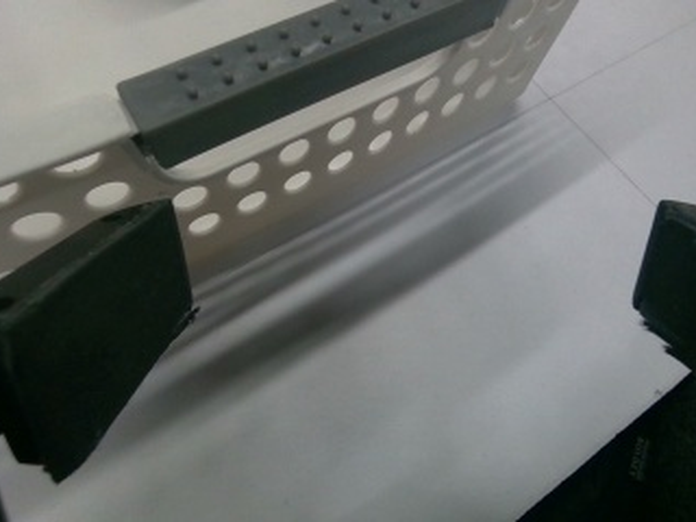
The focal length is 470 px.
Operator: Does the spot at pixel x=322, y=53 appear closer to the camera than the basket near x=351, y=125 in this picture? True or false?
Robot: true
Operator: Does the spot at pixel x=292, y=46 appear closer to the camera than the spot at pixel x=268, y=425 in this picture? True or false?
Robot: true
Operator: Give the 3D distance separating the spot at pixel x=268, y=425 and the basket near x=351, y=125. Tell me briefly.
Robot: About 8.8 cm, straight-line.
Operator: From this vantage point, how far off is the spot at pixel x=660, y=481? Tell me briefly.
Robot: 12.9 cm.
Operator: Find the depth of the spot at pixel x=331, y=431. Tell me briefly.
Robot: Somewhere near 13.6 cm.
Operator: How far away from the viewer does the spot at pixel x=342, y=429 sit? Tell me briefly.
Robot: Around 13.6 cm.
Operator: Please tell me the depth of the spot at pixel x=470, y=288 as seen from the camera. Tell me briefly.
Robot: Estimated at 15.4 cm.
